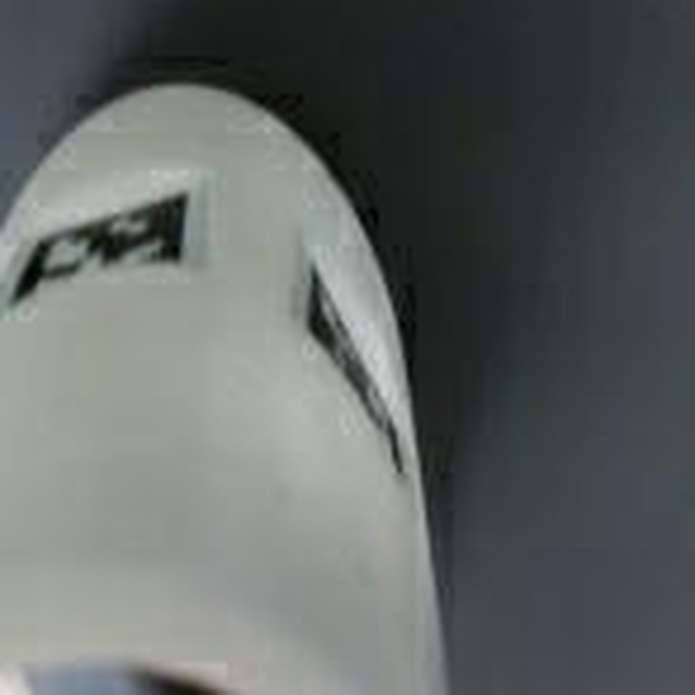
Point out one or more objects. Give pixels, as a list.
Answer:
- shade (205, 437)

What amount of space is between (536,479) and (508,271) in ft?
0.086

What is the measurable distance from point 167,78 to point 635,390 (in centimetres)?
10.2

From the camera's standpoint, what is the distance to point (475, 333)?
15.4cm

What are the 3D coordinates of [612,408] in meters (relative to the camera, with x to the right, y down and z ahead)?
(0.056, 0.007, 0.154)

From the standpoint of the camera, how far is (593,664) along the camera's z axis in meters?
0.161

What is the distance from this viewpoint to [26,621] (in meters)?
0.065

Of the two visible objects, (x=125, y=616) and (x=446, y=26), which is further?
(x=446, y=26)

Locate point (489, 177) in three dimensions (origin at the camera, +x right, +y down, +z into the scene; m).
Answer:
(0.029, -0.019, 0.151)

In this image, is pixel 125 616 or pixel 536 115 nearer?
pixel 125 616

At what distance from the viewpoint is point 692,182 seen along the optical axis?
148 millimetres

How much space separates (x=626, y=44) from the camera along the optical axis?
0.480ft

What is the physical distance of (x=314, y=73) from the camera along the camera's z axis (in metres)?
0.151

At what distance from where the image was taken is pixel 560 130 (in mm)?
149

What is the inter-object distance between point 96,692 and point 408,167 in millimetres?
92

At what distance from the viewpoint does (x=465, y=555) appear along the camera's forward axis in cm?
16.0

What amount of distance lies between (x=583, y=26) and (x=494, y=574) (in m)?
0.066
